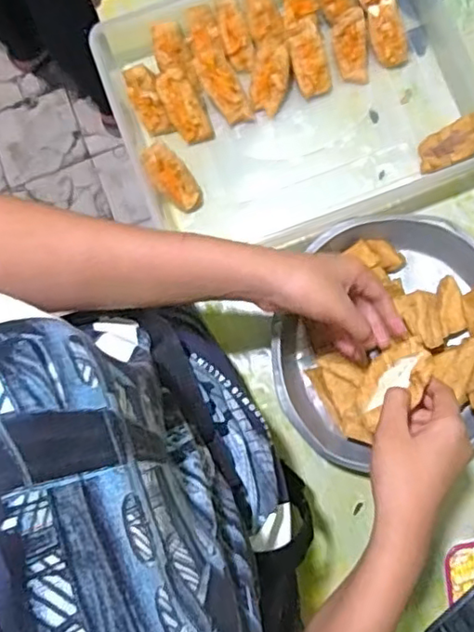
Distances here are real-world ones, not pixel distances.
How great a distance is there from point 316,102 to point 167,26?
0.568ft

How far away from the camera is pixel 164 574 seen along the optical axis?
24.7cm

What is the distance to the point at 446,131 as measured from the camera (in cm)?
57.7

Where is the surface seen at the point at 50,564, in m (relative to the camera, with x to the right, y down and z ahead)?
(-0.056, 0.077, 0.212)

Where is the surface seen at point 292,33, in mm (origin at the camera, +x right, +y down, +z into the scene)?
(61, -302, 596)

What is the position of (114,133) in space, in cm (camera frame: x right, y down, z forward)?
(-28.7, -46.4, 150.3)

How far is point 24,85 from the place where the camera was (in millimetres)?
1551

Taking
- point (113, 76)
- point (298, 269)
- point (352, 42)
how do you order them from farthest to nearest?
1. point (113, 76)
2. point (352, 42)
3. point (298, 269)

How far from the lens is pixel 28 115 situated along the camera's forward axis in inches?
61.01

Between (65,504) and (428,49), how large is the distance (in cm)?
61.0

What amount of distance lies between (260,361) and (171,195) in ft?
0.639

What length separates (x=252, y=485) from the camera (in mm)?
428

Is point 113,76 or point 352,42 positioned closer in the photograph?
point 352,42

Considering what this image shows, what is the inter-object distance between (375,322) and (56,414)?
327mm

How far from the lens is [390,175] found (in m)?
0.611

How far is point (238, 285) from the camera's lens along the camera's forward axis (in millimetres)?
426

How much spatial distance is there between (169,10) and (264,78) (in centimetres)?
11.8

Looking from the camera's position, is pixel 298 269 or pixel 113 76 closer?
pixel 298 269

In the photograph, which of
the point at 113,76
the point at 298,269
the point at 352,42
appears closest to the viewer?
the point at 298,269

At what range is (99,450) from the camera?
244mm

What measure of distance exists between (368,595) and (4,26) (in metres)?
1.616

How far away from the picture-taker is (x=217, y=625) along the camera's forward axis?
0.831ft
